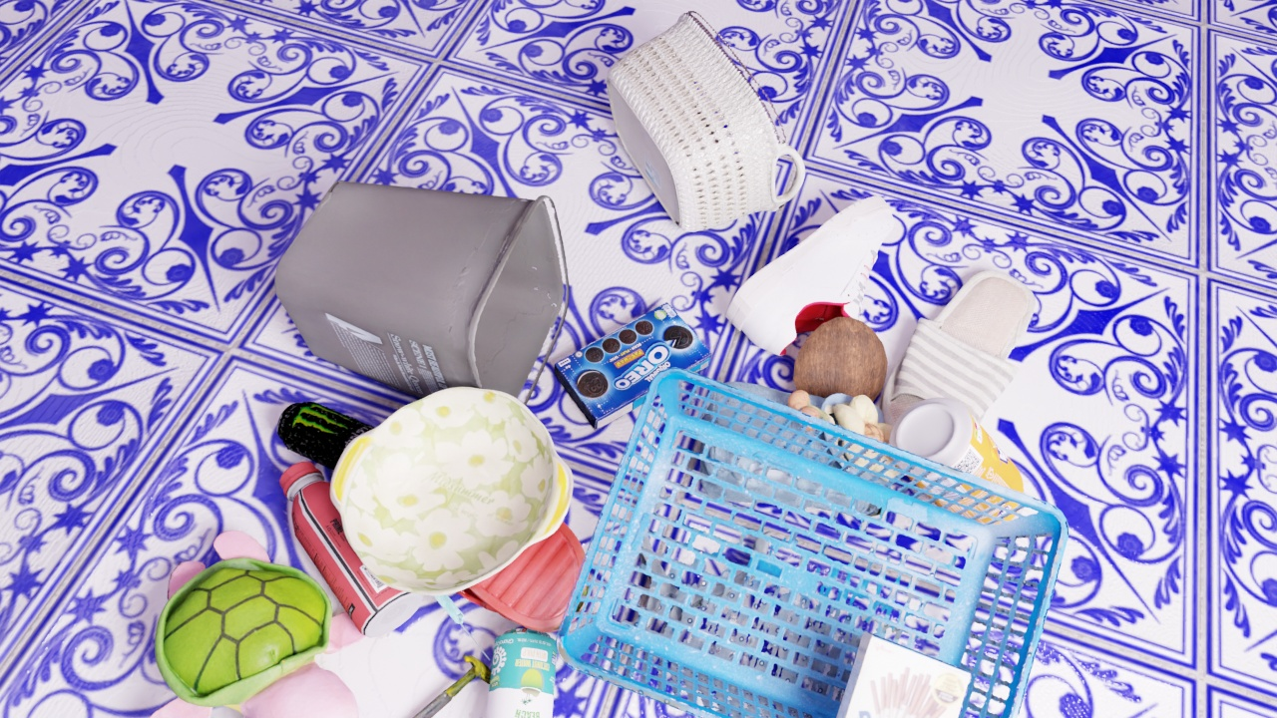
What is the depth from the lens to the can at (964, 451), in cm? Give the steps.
Edges: (889, 419), (1016, 466)
Actual size across the line of sight ≈ 12.6 cm
Size in pixels = √((1016 - 889)² + (466 - 419)²) = 135 px
Focal length ≈ 920 px
Distance = focal length · actual size / size in pixels = 920 · 12.6 / 135 = 85.9 cm
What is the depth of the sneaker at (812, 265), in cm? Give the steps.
Edges: (734, 326), (894, 210)
Actual size across the line of sight ≈ 21.8 cm
Size in pixels = √((894 - 734)² + (326 - 210)²) = 198 px
Distance = focal length · actual size / size in pixels = 920 · 21.8 / 198 = 101.3 cm
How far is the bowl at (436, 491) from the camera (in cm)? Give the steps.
Edges: (354, 551), (544, 425)
Actual size across the line of sight ≈ 19.8 cm
Size in pixels = √((544 - 354)² + (551 - 425)²) = 228 px
Distance = focal length · actual size / size in pixels = 920 · 19.8 / 228 = 79.9 cm
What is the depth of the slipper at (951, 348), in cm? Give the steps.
Edges: (965, 282), (895, 425)
Actual size across the line of sight ≈ 17.1 cm
Size in pixels = √((965 - 895)² + (425 - 282)²) = 159 px
Distance = focal length · actual size / size in pixels = 920 · 17.1 / 159 = 98.9 cm
